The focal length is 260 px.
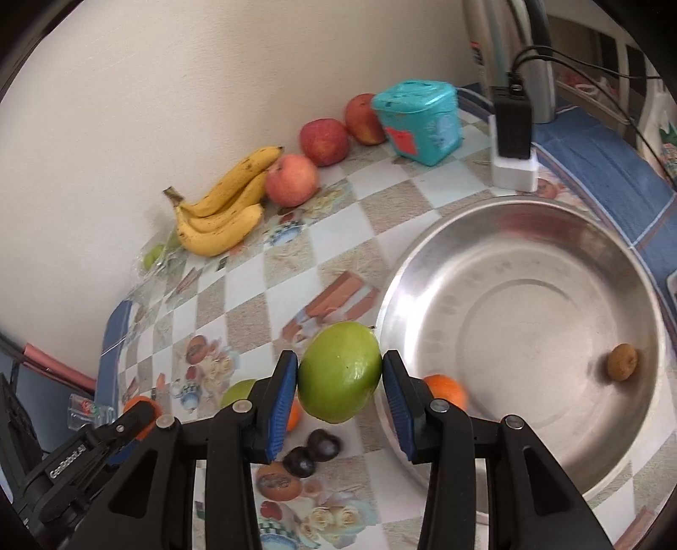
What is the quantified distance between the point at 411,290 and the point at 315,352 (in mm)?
102

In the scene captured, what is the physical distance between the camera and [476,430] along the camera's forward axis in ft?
0.224

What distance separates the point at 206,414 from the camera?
249mm

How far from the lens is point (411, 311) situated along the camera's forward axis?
7.53 inches

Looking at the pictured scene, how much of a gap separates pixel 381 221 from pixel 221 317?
0.221 meters

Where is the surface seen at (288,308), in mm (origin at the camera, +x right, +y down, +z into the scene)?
(-49, 17, 259)

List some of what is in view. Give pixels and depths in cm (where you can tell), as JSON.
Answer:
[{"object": "small brown fruit", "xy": [622, 362]}, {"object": "steel bowl", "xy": [529, 212], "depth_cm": 16.2}, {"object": "green mango", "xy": [339, 372], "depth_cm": 10.9}]

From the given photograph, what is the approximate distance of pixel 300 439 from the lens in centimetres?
19.2

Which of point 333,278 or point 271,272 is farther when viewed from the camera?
point 271,272

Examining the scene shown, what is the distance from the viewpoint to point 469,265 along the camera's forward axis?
0.193 m

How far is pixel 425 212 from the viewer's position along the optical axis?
0.237 meters

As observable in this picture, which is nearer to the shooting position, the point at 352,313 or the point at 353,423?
the point at 353,423

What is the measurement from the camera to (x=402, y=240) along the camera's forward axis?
0.769ft

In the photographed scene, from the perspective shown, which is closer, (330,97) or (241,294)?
(241,294)

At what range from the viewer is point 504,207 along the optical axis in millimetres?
170

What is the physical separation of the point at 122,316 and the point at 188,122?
0.531m

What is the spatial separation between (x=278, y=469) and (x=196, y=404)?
5.64 inches

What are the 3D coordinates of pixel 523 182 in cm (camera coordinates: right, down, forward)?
(18.3, -10.7, 19.1)
